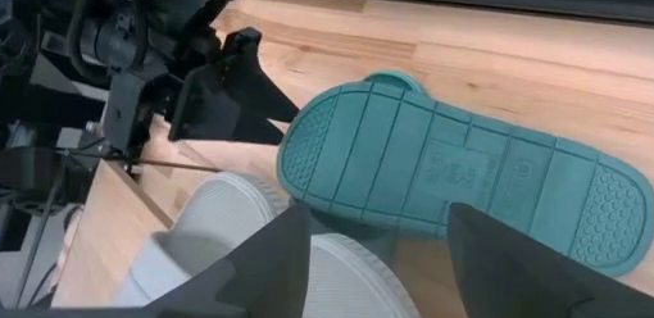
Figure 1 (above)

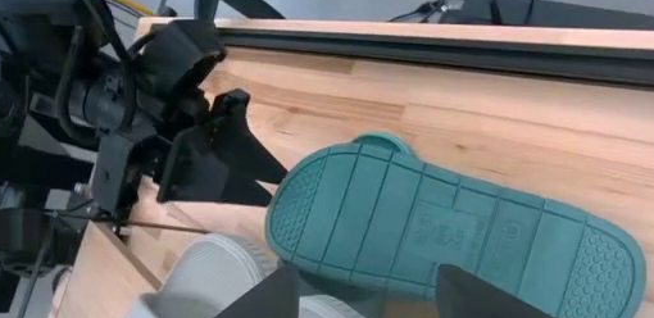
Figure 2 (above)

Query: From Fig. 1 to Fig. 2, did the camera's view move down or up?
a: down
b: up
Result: b
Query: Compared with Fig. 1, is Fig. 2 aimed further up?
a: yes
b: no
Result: a
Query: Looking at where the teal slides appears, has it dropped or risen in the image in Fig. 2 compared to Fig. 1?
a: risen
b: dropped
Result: b
